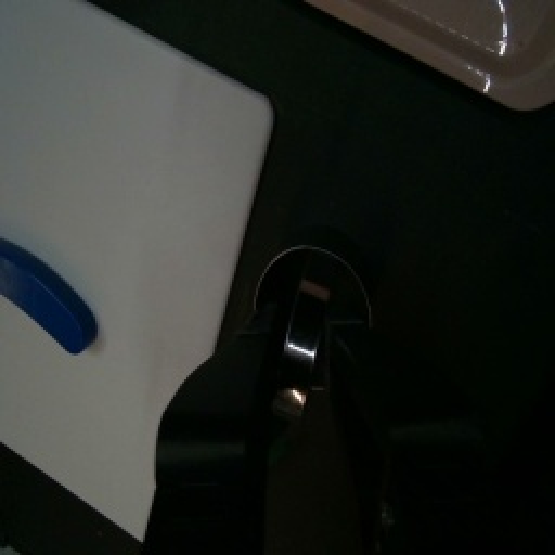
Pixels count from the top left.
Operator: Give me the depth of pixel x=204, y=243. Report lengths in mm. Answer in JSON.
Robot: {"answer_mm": 187}
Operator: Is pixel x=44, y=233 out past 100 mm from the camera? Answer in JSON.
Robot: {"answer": true}
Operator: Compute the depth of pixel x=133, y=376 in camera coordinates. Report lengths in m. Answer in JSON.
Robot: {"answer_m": 0.221}
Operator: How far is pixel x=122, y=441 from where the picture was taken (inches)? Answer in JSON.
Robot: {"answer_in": 9.3}
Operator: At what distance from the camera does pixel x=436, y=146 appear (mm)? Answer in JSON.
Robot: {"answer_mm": 147}
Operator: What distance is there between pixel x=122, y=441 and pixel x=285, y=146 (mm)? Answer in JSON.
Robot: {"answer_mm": 190}
